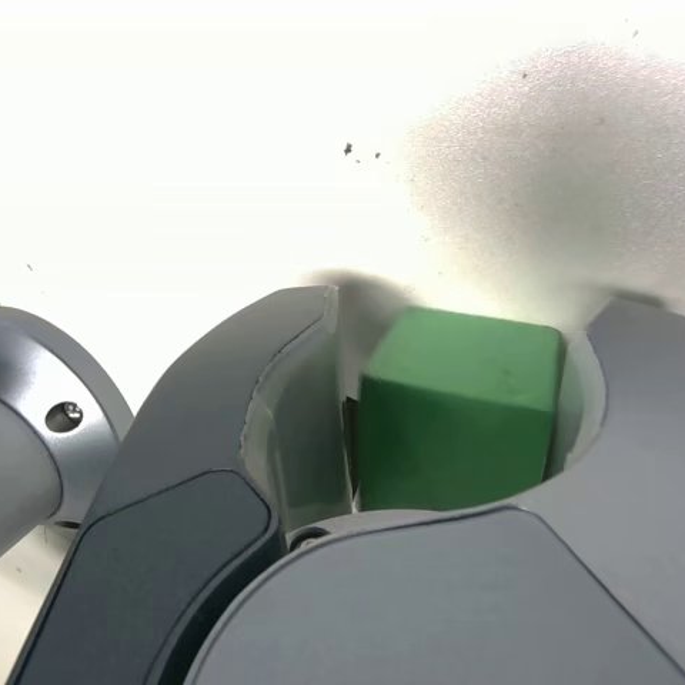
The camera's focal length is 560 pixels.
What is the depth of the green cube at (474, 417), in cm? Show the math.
Physical span ≈ 4.0 cm
Edges: (360, 405), (553, 426)
Apparent span = √((553 - 360)² + (426 - 405)²) = 194 px
Distance from the camera = focal length × physical span / apparent span = 560 × 4.0 / 194 = 11.5 cm
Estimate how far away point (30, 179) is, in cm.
18.4
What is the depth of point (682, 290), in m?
0.125
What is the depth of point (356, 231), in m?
0.148
